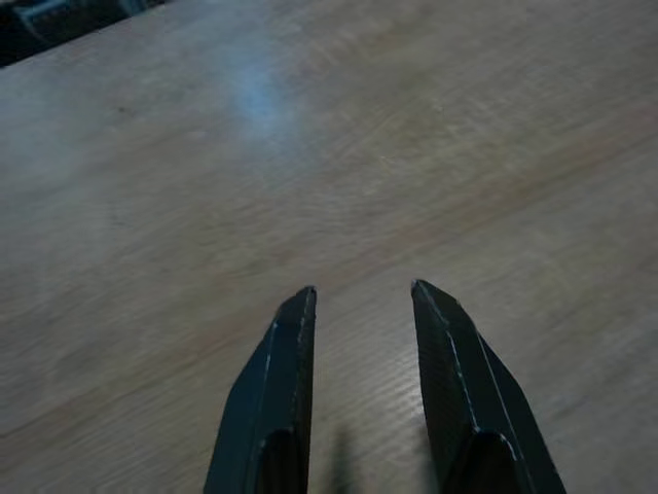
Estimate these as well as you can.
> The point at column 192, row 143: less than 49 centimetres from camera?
yes
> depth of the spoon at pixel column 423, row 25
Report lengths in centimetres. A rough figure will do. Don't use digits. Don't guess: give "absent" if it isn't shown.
absent
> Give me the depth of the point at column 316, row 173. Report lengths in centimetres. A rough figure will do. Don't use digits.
twenty-seven centimetres
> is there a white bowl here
no
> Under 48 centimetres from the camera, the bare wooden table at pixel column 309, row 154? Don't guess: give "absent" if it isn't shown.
yes
